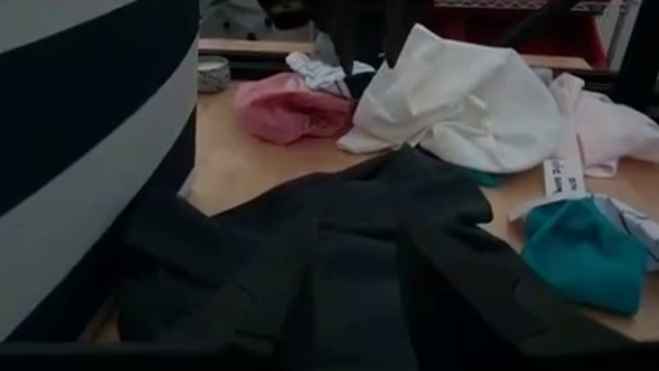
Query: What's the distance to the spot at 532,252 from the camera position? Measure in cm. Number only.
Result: 40
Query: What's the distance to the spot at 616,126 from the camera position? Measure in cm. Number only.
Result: 55
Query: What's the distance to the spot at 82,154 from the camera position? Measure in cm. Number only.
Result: 24
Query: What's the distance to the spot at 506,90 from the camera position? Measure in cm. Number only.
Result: 54
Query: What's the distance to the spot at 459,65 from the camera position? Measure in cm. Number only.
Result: 53
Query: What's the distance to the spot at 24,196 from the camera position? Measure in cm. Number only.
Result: 20
